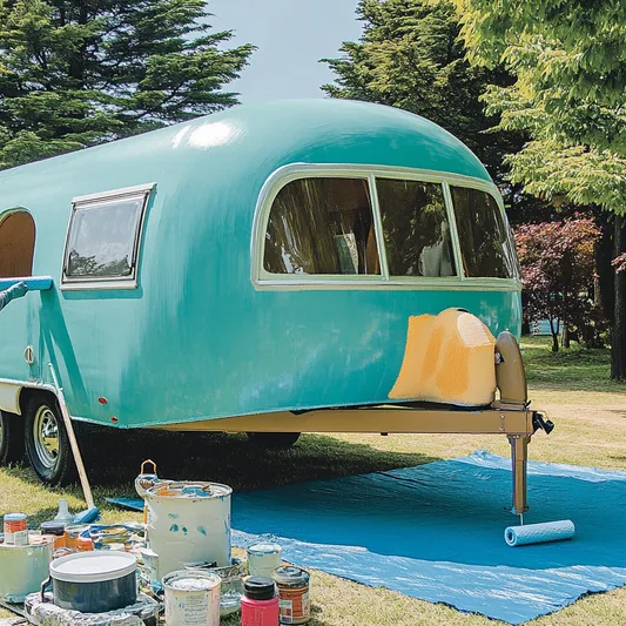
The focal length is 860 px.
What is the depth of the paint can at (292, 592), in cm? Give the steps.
Edge pixels: (291, 565), (292, 625)
True span ~ 31.6 cm
Span in pixels = sqrt((292 - 291)**2 + (625 - 565)**2) = 60 px
Distance from the camera = focal length * true span / span in pixels = 860 * 31.6 / 60 = 452.9 cm
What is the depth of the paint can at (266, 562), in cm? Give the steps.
Edge pixels: (263, 542), (263, 576)
True span ~ 18.9 cm
Span in pixels = 576 - 542 = 34 px
Distance from the camera = focal length * true span / span in pixels = 860 * 18.9 / 34 = 478.1 cm
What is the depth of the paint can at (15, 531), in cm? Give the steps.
Edge pixels: (16, 512), (16, 545)
True span ~ 18.7 cm
Span in pixels = 545 - 512 = 33 px
Distance from the camera = focal length * true span / span in pixels = 860 * 18.7 / 33 = 487.3 cm
